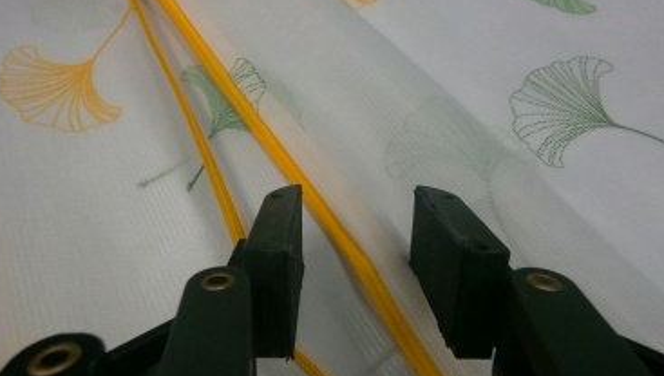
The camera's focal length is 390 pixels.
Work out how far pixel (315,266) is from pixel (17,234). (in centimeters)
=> Looks like 9.0 centimeters.
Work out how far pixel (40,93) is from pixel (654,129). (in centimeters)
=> Looks like 21.7 centimeters.
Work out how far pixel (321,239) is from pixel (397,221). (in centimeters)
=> Looks like 2.3 centimeters.
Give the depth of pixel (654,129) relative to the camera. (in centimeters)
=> It's about 13.2 centimeters away.
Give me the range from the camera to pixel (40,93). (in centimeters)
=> 14.4 centimeters, roughly.
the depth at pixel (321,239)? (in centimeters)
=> I'd estimate 11.3 centimeters.
